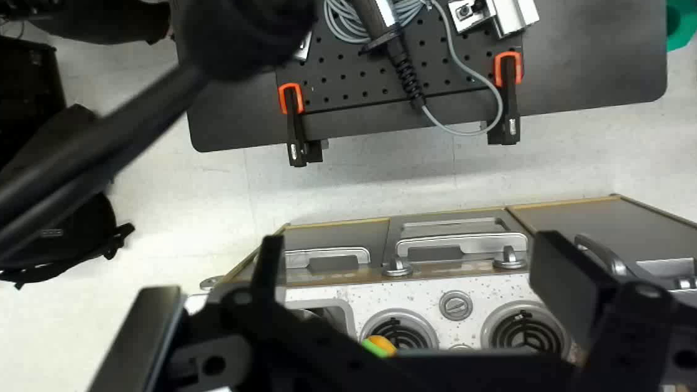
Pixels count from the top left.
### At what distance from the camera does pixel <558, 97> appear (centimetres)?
Depth: 66.6 cm.

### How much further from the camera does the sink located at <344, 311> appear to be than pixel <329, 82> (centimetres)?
The gap is 11.1 cm.

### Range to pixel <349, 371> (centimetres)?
About 8.2 cm from the camera.

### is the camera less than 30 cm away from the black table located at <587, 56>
no

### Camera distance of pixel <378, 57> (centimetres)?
The depth is 66.8 cm.

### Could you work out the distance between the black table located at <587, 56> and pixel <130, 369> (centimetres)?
Estimated: 71.6 cm.

